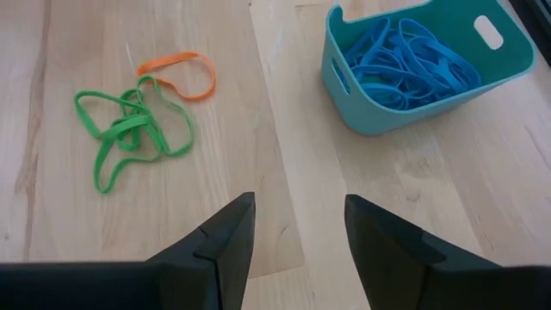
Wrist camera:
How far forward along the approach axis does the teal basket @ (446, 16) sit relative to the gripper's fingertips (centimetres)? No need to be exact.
19 cm

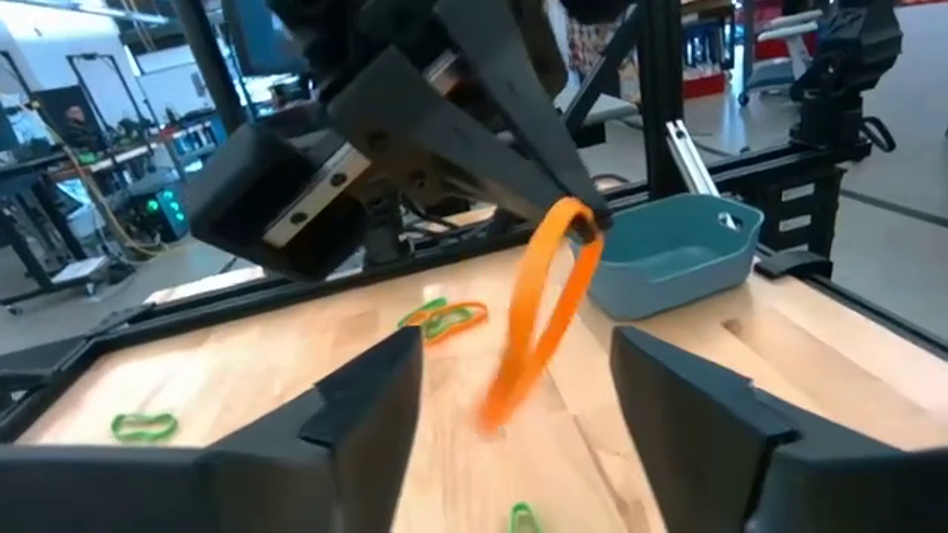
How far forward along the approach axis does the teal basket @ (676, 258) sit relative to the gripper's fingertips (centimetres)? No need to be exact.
36 cm

